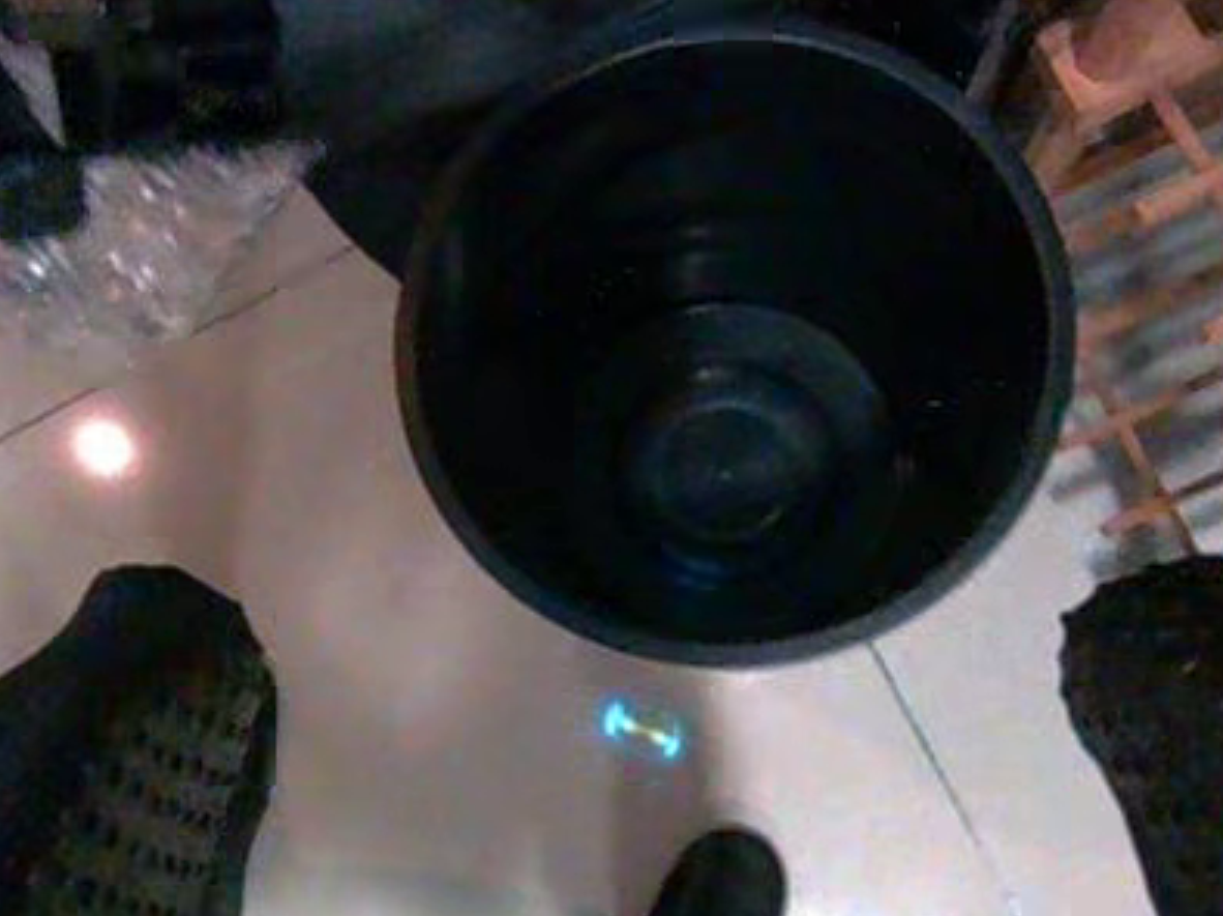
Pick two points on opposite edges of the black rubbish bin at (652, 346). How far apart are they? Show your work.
Real size ≈ 23.4 cm
Opposite edges: (398, 346), (1072, 346)
Size in the image = 1072 - 398 = 674 px
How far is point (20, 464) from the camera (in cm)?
72.1
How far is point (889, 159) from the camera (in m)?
0.49
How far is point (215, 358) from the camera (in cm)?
71.6
